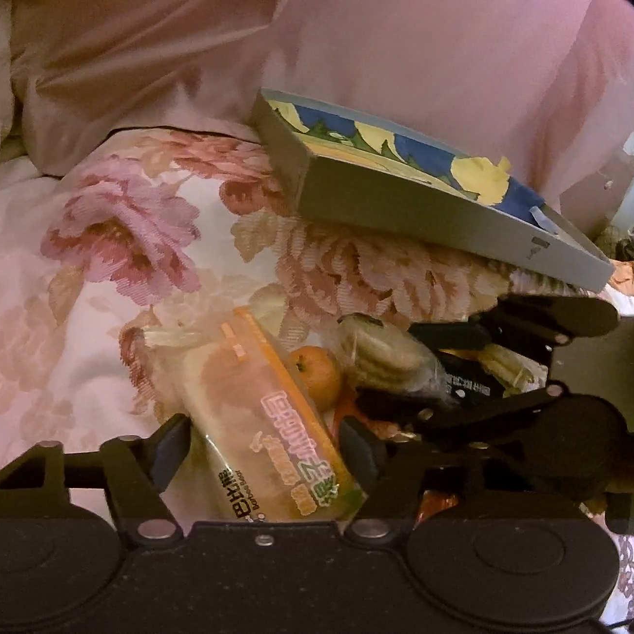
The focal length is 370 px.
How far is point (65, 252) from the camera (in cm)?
20.1
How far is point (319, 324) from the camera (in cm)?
22.9
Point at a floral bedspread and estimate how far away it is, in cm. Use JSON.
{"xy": [169, 227], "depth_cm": 20.4}
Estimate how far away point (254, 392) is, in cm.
14.2
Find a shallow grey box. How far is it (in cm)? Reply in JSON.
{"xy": [324, 188], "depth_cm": 16.8}
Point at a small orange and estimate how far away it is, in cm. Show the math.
Position in the image: (318, 368)
Opposite edges: (306, 345), (335, 403)
Apparent span = √((335 − 306)² + (403 − 345)²) = 65 px
Actual span ≈ 3.6 cm
Depth = focal length × actual span ÷ apparent span = 370 × 3.6 ÷ 65 = 20.5 cm
